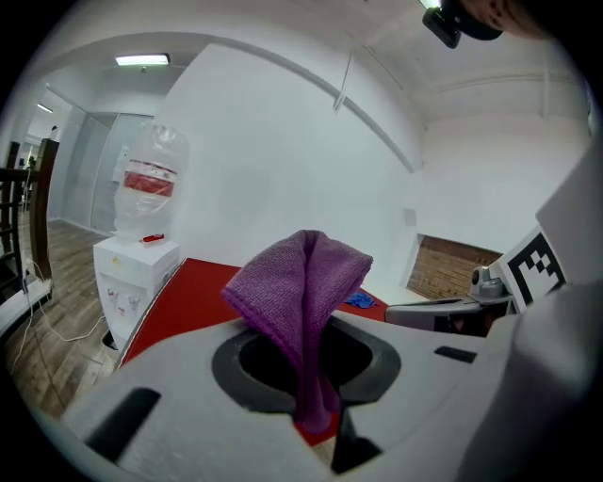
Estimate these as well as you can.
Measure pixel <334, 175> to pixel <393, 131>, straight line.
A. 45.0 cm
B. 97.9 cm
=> B. 97.9 cm
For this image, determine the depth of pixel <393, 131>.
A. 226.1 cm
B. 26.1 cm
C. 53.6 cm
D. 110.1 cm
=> D. 110.1 cm
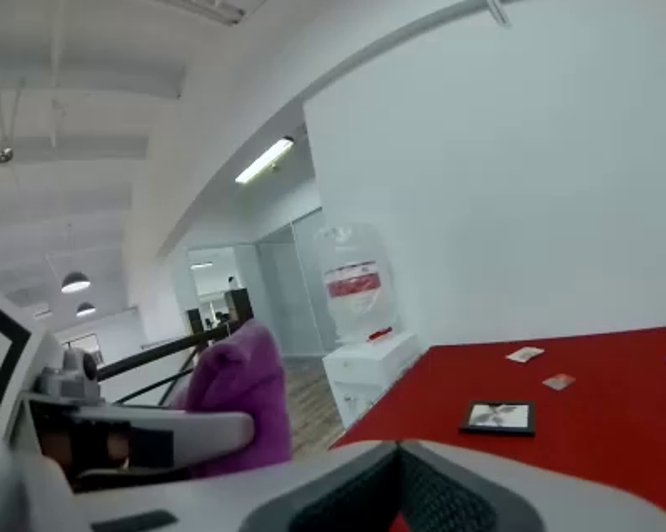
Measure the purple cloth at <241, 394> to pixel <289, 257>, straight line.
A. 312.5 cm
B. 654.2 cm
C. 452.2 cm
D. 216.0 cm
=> C. 452.2 cm
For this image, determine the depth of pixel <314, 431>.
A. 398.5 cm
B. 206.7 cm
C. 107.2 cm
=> B. 206.7 cm
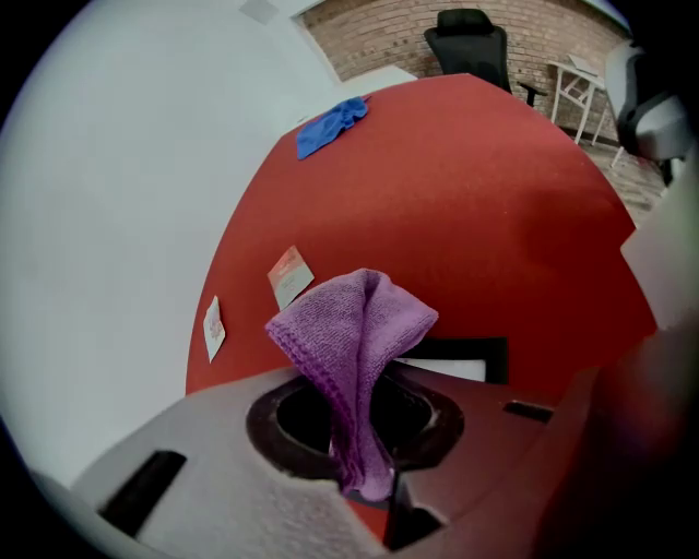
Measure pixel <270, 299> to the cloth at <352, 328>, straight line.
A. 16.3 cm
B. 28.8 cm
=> A. 16.3 cm
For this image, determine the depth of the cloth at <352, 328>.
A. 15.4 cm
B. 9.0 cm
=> B. 9.0 cm
